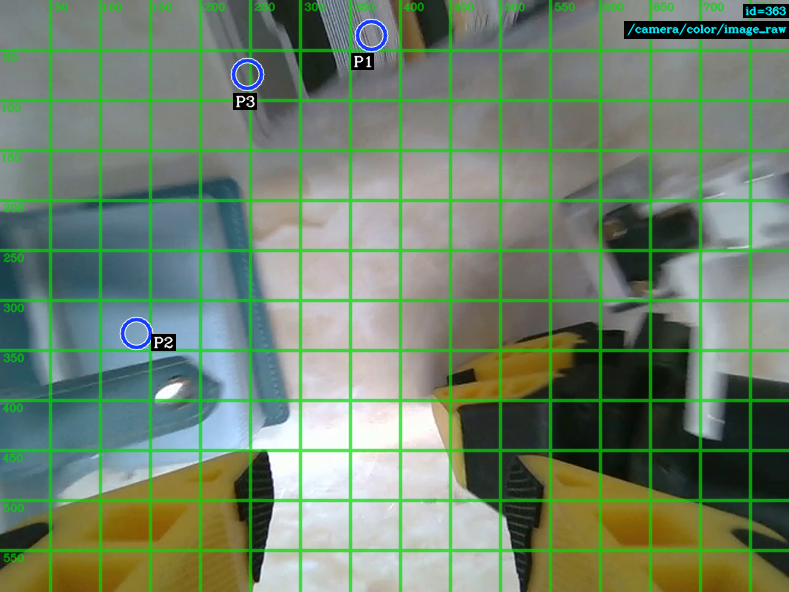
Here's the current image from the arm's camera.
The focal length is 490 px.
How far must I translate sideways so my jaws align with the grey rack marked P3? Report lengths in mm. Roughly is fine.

Best guess: 57mm to the left.

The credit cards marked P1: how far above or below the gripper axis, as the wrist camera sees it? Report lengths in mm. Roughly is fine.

80mm up in the tool frame.

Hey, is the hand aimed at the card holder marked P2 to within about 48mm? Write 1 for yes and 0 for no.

0

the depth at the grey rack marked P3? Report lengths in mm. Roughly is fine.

Somewhere near 189mm.

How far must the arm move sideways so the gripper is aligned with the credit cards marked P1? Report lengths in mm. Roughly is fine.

Best guess: 6mm to the left.

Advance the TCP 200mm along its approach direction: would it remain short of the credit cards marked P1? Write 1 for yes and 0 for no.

0

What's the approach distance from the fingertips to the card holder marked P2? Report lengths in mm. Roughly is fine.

Around 89mm forward.

